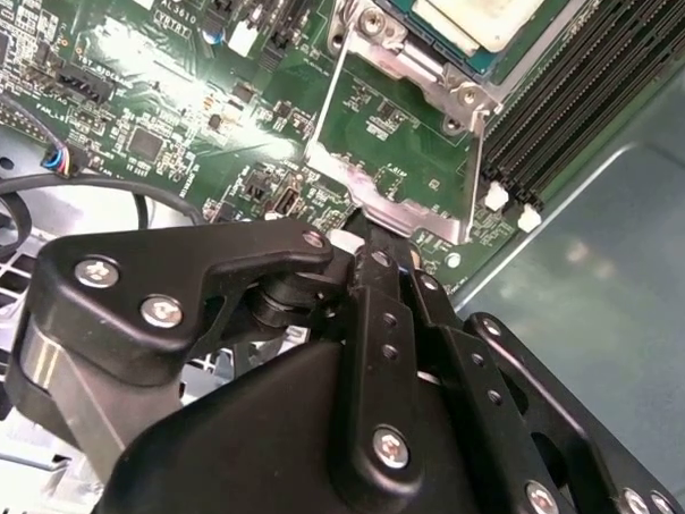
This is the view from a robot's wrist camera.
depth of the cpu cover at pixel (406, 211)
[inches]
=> Somewhere near 6.3 inches.
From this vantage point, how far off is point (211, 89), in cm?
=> The camera is 16.9 centimetres from point (211, 89).
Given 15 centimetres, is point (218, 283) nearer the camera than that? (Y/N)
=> Y
